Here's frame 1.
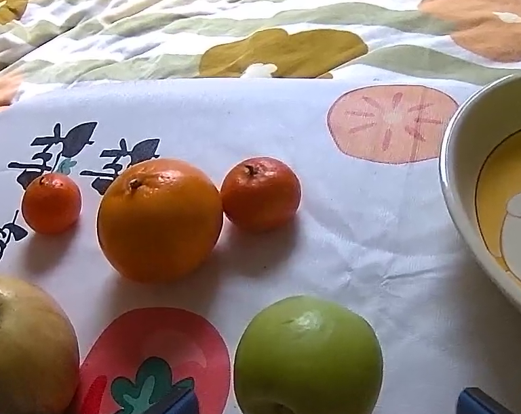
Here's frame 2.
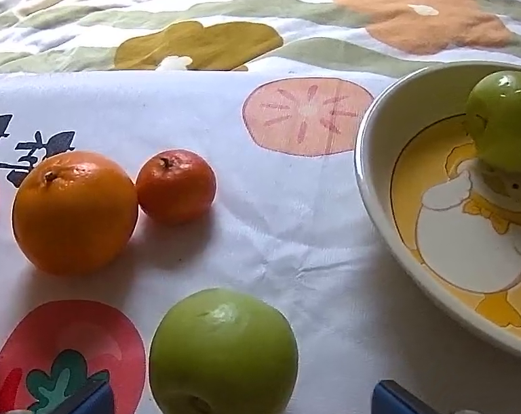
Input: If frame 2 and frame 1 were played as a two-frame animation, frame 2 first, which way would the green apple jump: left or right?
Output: right
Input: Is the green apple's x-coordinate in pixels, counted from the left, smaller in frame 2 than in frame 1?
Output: yes
